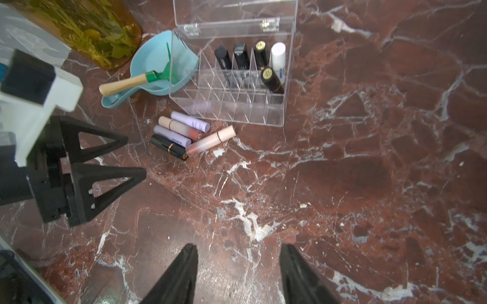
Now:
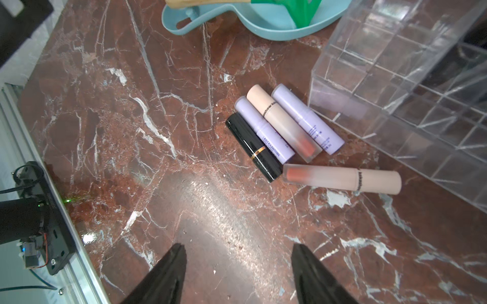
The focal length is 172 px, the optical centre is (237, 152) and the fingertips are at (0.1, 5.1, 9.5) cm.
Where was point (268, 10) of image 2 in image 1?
[160, 83]
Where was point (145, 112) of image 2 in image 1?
[101, 162]
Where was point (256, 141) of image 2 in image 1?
[168, 143]
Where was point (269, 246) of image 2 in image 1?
[195, 198]
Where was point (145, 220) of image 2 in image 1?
[113, 235]
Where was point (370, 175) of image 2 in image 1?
[221, 132]
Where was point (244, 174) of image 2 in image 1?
[170, 165]
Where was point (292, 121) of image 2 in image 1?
[182, 125]
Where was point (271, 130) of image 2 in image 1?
[175, 133]
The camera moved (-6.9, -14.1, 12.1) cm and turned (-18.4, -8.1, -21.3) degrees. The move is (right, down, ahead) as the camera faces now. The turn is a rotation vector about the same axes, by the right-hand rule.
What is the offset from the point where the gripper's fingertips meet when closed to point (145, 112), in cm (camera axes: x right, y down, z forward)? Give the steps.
Match in image 1: (101, 162)
Lens distortion: small, but non-square pixels can throw off triangulation
Estimated depth ≈ 25.2 cm
Right of the camera ≈ -13.5 cm
Down from the camera ≈ -5.5 cm
Offset = (right, down, depth) − fingertips = (-13.5, -5.5, 25.2) − (0.1, 5.1, 9.5) = (-13.6, -10.6, 15.7) cm
Between the fingers? no
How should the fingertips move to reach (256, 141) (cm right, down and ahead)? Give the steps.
Match in image 1: (168, 143)
Lens distortion: small
With the camera's turn undone = (168, 143) rotated by (18.4, 8.1, 21.3) degrees = (208, 65)
Shift in y = 65 − 141 = -76 px
Pixels from centre = 65 − 152 = -87 px
Depth = (focal length × move down − pixels from centre × move ahead) ÷ shift = (172 × (-14.1) − (-87) × 12.1) ÷ (-76) = (-2425.2 − (-1052.7)) ÷ (-76) = -1372.5 ÷ (-76) = 18.1 cm
Right of the camera = (x − centre x) × depth ÷ focal length = (256 − 237) × 18.1 ÷ 172 = 2.0 cm
Down from the camera = (y − centre y) × depth ÷ focal length = (141 − 152) × 18.1 ÷ 172 = -1.2 cm
Offset = (right, down, depth) − fingertips = (2.0, -1.2, 18.1) − (0.1, 5.1, 9.5) = (1.9, -6.3, 8.6) cm
Between the fingers? no
